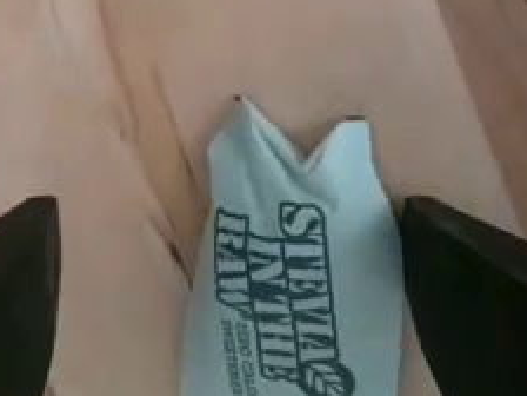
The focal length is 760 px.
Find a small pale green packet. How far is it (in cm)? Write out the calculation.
Position in the image: (295, 298)
Opposite edges: (192, 290), (403, 307)
Size in the image = √((403 - 192)² + (307 - 290)²) = 212 px
True size ≈ 3.0 cm
Depth = focal length × true size / size in the image = 760 × 3.0 / 212 = 10.8 cm
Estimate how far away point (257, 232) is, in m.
0.11
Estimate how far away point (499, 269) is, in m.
0.08
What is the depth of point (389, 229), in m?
0.10
